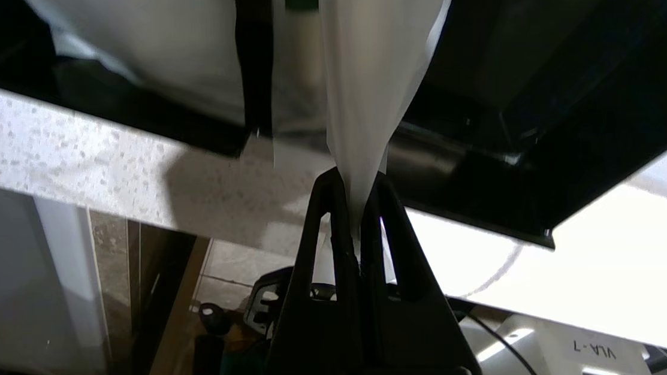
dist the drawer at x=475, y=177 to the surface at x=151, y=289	108.1 centimeters
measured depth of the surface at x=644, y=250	23.0 centimeters
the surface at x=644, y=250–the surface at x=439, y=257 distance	11.6 centimeters
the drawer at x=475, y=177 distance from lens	16.1 centimeters
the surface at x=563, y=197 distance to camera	15.0 centimeters
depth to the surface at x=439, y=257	24.4 centimeters
